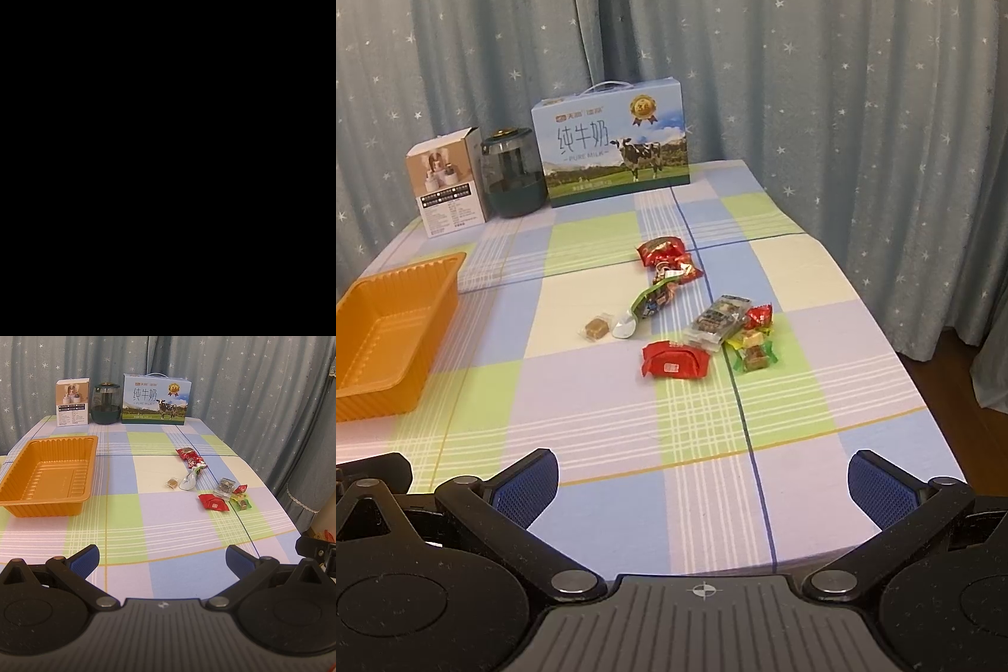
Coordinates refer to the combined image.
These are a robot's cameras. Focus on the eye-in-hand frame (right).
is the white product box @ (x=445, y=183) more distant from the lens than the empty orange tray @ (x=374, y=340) yep
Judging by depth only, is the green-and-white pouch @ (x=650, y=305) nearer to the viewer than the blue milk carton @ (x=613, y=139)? yep
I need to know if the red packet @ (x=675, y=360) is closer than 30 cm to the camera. nope
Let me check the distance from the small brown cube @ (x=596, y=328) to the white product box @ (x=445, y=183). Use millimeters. 530 mm
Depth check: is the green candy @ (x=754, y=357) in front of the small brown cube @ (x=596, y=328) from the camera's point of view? yep
